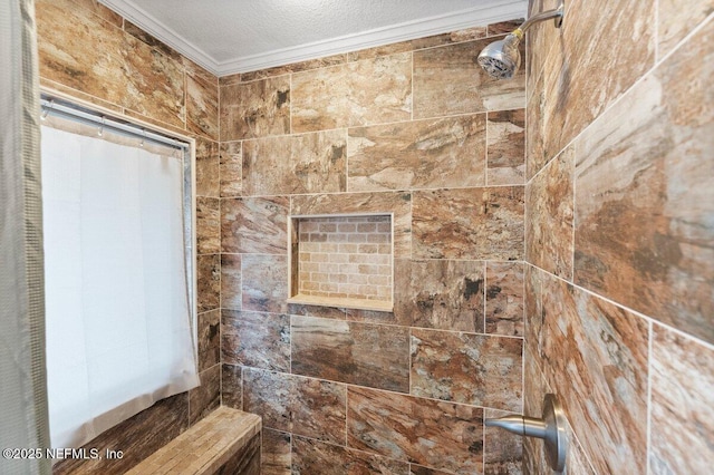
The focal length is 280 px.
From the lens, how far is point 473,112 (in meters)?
1.29

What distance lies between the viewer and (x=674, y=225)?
0.31m

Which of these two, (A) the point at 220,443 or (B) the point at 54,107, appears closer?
(B) the point at 54,107

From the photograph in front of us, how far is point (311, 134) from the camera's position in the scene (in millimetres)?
1529

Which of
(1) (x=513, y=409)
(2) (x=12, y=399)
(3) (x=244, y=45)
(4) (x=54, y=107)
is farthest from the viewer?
(3) (x=244, y=45)

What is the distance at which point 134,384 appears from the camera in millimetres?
1269

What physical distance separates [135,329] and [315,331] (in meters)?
0.82

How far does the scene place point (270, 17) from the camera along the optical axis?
1302 mm

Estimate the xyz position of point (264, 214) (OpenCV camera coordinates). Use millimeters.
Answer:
(-530, -132, 1629)

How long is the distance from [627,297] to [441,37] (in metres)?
1.37

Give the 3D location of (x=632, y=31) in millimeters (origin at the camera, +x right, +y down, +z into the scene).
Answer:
(395, -296, 406)

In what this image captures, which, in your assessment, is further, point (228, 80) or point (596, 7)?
point (228, 80)

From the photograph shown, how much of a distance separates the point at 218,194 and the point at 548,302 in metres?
1.71

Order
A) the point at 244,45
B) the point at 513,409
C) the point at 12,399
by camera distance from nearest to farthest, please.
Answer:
the point at 12,399 → the point at 513,409 → the point at 244,45

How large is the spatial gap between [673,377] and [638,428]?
0.12 m

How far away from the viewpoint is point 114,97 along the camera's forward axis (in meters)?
1.22

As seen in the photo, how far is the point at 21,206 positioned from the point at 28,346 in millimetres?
273

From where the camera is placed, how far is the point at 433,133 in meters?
1.34

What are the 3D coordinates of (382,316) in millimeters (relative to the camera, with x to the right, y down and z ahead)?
(126, 395, 1420)

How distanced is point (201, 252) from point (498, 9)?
1.88 m

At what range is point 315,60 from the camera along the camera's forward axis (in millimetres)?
1522

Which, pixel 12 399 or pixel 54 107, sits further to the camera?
pixel 54 107

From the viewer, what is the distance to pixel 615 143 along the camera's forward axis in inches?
17.4
